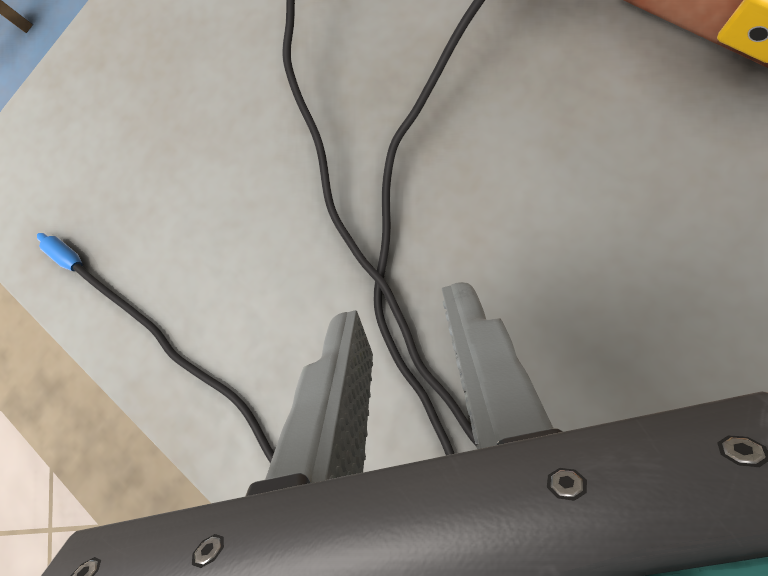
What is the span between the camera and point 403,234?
25.8 cm

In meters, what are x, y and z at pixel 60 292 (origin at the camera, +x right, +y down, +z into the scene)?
(-0.227, 0.003, 0.296)

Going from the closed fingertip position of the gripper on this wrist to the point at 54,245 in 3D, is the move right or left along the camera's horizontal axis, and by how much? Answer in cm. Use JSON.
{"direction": "left", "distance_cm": 23.3}

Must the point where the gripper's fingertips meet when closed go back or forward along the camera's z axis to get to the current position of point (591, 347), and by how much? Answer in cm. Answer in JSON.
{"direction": "forward", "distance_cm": 7.7}

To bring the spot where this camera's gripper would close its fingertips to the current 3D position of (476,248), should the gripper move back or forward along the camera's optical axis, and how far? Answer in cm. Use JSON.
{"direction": "forward", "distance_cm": 9.7}

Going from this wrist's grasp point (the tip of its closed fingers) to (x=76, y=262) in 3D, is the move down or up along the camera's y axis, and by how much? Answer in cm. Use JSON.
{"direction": "up", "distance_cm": 3.0}

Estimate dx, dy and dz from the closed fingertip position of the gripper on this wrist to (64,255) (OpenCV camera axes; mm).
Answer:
(-224, -34, 134)

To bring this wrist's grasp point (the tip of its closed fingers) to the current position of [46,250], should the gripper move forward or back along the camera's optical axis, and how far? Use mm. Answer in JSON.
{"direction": "forward", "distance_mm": 137}

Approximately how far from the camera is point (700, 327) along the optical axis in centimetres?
22.2

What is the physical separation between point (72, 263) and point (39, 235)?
3.8 centimetres

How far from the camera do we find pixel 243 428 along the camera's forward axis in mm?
257

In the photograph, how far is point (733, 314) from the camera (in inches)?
8.65

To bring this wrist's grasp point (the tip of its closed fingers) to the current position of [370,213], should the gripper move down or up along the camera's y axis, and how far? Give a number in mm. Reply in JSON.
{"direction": "up", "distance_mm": 59}

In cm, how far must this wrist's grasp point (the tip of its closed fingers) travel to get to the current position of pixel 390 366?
10.1

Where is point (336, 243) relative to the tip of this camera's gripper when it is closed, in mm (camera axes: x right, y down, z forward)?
(-38, -40, 113)

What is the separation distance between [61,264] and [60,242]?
0.059 ft

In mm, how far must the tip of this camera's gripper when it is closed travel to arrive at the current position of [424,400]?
98

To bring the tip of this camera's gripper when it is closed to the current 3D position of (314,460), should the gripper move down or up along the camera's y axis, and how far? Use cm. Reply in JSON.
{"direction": "down", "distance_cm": 2.4}

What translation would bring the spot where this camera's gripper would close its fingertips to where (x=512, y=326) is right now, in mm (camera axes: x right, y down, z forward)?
(65, 10, 87)
